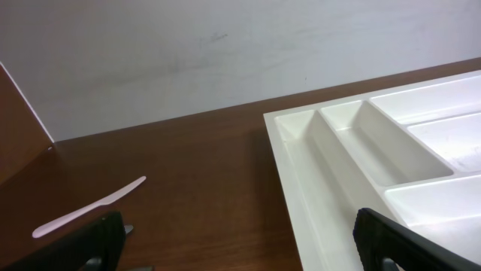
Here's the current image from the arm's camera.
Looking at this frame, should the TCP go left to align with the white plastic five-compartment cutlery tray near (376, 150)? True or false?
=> false
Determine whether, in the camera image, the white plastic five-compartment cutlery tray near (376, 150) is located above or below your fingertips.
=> above
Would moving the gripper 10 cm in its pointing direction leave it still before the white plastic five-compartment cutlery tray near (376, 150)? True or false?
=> true
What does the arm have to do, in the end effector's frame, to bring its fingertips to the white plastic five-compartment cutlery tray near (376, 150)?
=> right by 20.3 cm, down by 10.7 cm and forward by 24.8 cm
